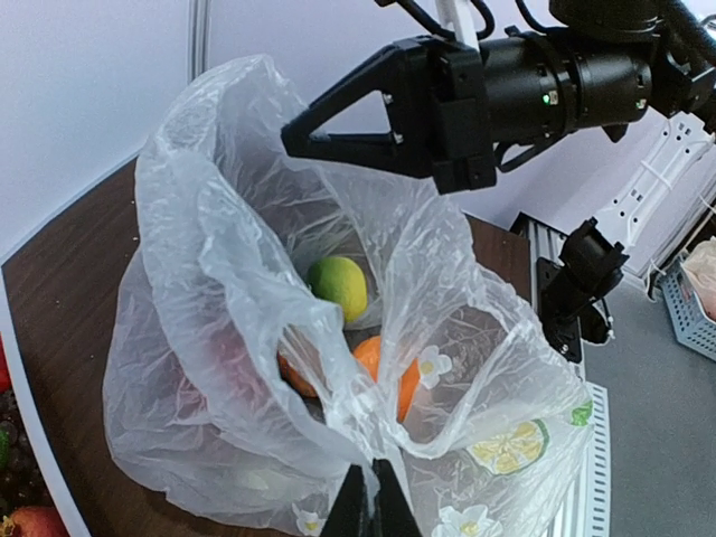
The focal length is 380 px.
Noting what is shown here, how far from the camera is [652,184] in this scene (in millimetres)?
347

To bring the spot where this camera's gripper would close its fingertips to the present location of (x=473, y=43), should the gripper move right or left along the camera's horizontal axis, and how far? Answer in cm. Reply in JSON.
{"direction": "right", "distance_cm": 4.5}

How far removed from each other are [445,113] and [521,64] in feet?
0.174

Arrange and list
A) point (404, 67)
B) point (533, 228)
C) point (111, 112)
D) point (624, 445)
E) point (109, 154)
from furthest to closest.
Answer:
point (533, 228) → point (109, 154) → point (111, 112) → point (624, 445) → point (404, 67)

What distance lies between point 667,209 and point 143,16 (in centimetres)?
99.4

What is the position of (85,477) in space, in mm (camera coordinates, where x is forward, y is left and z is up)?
(241, 252, -176)

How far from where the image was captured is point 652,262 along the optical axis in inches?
24.14

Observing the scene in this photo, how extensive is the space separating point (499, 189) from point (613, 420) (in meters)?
0.437

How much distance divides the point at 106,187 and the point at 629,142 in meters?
0.865

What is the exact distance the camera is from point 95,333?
337 mm

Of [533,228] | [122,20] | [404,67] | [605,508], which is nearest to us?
[404,67]

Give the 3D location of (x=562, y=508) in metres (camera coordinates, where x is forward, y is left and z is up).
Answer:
(0.312, -0.205, -0.241)

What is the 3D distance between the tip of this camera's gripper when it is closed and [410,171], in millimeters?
140

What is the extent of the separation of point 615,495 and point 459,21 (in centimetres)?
48.2

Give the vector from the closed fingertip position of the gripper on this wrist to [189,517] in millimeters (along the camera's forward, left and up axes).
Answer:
(156, 150, -146)

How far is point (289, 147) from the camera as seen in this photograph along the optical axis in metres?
0.184

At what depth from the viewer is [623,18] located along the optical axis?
0.363 ft

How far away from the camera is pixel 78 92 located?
406 mm

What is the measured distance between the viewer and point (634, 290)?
608 mm

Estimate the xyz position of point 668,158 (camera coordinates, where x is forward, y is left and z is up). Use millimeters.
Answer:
(326, -350, 142)

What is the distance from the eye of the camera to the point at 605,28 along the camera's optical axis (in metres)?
0.119

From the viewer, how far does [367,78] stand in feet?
0.498

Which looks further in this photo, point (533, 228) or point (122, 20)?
point (533, 228)

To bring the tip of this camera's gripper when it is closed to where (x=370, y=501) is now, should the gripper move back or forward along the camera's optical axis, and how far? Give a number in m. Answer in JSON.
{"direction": "back", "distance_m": 0.020}

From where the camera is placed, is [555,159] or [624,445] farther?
[555,159]

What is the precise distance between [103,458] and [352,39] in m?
0.669

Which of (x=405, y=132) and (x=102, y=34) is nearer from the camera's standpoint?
(x=405, y=132)
